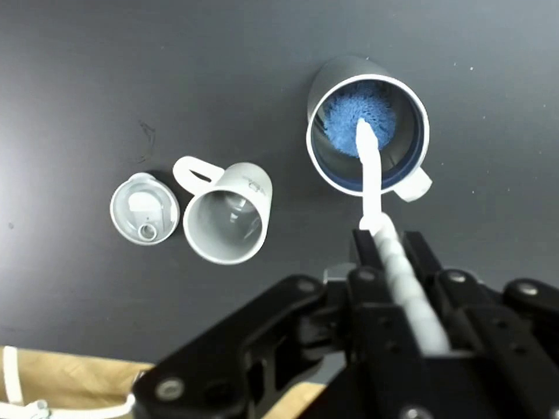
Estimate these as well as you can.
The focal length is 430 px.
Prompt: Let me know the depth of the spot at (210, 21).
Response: 493 millimeters

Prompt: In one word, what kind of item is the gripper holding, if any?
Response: Brush

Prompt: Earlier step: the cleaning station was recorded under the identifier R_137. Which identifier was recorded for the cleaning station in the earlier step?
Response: R_137

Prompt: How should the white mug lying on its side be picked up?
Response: Grasp it gently by the handle.

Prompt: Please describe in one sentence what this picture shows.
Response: A robotic gripper is positioned over a dark surface with a white-handled tool reaching into a cup, beside another cup and a small round object.

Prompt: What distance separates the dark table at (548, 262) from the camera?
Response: 562 millimeters

